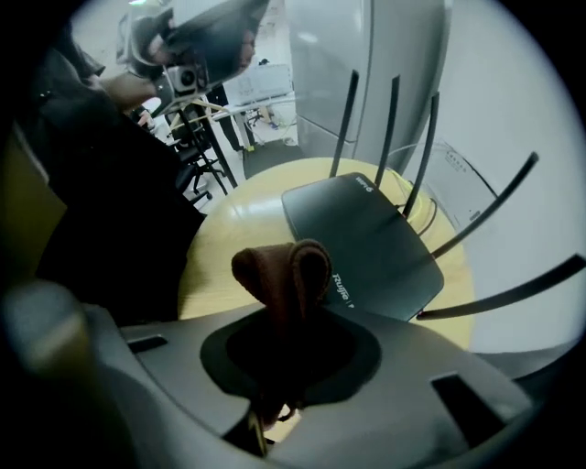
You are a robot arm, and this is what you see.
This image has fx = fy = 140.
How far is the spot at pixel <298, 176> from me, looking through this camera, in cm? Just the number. 32.9
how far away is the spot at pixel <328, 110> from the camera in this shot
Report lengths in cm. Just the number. 46.2
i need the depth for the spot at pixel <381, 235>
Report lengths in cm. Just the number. 18.0
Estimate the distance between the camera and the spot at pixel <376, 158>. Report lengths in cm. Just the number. 60.4
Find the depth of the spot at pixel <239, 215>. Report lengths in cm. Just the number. 27.5
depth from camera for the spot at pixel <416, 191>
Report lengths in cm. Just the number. 16.8
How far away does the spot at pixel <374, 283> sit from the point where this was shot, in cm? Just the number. 14.9
